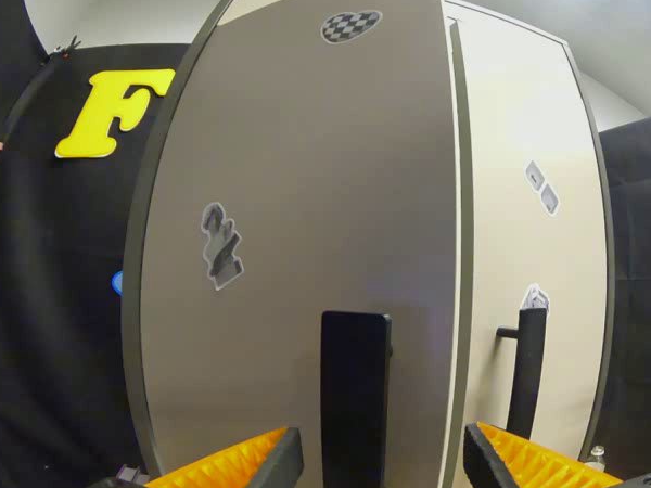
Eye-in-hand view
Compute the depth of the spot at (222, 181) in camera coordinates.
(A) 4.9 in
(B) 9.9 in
(B)
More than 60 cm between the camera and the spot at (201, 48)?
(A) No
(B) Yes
(A)
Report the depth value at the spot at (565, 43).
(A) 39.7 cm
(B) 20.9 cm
(A)
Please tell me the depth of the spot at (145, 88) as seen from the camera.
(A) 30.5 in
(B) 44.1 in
(A)
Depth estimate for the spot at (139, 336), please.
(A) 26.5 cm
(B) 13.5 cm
(A)
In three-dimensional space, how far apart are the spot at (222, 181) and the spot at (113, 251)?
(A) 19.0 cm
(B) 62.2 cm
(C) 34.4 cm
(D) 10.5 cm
(B)
